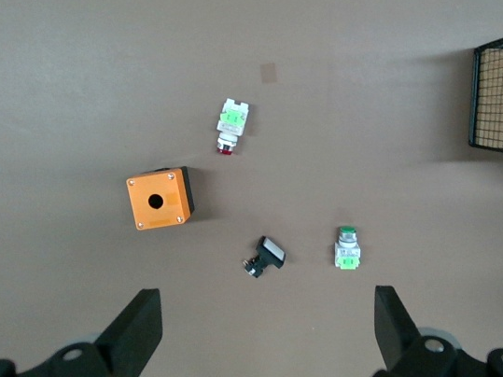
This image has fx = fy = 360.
Operator: From the camera's view, is the claim 'the red button near [232, 124] is not left of the green-tipped switch near [346, 249]' mistaken?
[A] yes
[B] no
Robot: A
Operator: Using top-left origin pixel coordinates, which of the red button near [232, 124] or the green-tipped switch near [346, 249] has the maximum vertical coordinate?
[A] the green-tipped switch
[B] the red button
Robot: A
Operator: Which half of the picture would contain the green-tipped switch near [346, 249], right or left, after a flip that keeps the left and right edges where they are?
[A] right
[B] left
Robot: A
